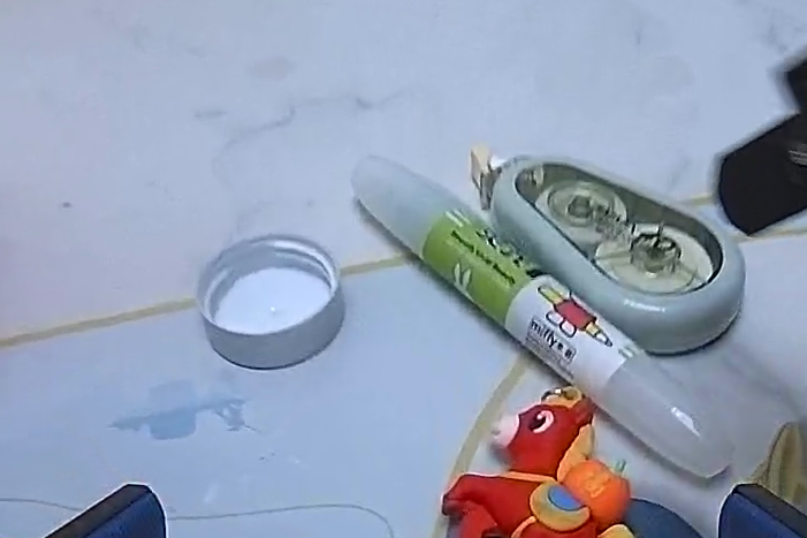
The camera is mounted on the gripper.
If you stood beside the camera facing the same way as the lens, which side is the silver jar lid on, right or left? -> Left.
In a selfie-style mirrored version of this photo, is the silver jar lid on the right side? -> Yes.
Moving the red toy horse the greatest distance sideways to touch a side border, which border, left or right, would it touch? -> Left.
